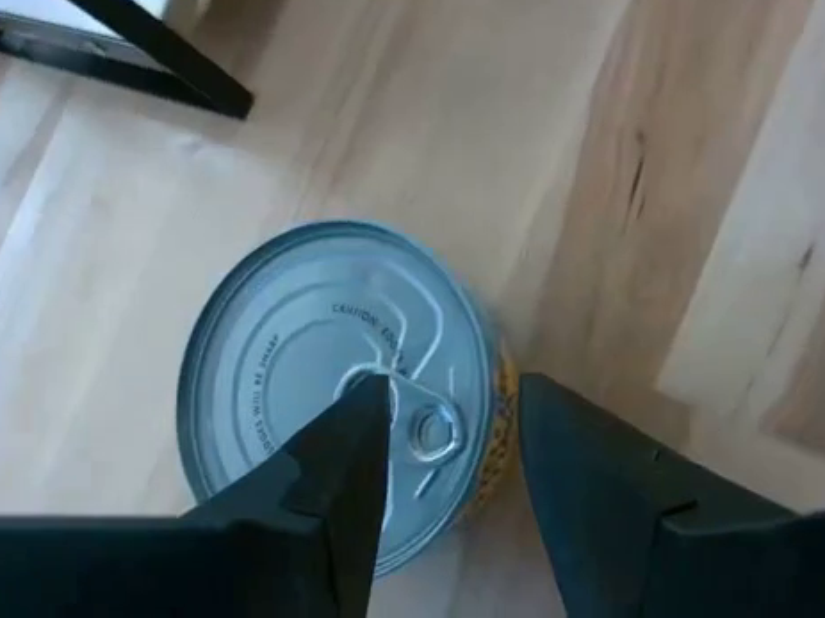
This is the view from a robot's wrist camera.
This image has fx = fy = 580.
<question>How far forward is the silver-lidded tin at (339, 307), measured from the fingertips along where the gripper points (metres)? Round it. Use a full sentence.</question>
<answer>The fingertips would draw even with the silver-lidded tin at (339, 307) after a forward move of 0.04m.</answer>
